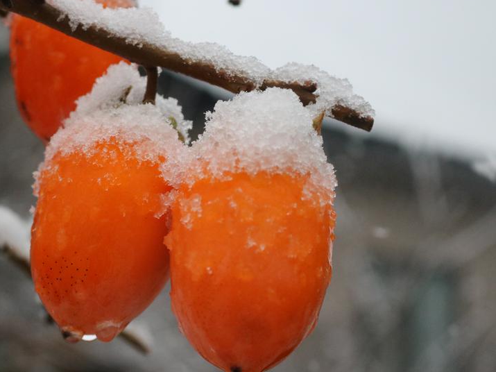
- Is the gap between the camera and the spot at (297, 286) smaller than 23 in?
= Yes.
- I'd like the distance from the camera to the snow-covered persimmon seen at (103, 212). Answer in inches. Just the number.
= 10.4
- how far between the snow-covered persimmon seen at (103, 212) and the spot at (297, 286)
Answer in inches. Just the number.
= 2.4
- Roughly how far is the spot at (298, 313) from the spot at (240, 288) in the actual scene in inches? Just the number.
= 0.8
